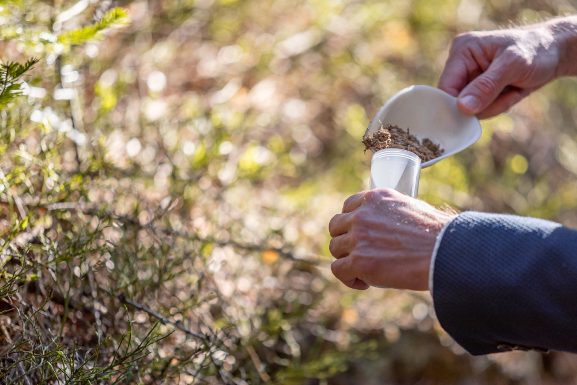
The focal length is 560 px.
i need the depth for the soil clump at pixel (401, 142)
49.2 cm
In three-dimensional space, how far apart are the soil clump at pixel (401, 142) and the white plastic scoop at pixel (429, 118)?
9.1 cm
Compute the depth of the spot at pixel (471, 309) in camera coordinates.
40.3 cm
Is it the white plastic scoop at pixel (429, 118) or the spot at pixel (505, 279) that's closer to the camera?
the spot at pixel (505, 279)
